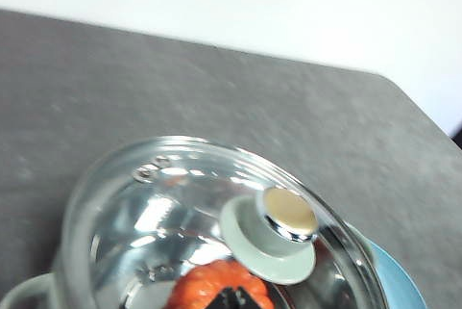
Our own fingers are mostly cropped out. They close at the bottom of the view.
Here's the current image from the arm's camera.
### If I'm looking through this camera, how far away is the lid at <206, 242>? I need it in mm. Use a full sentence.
Looking through the camera, the lid at <206, 242> is about 385 mm away.

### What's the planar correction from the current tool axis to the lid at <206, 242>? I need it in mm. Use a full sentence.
The in-plane displacement from the gripper axis to the lid at <206, 242> amounts to 24 mm left and 87 mm down.

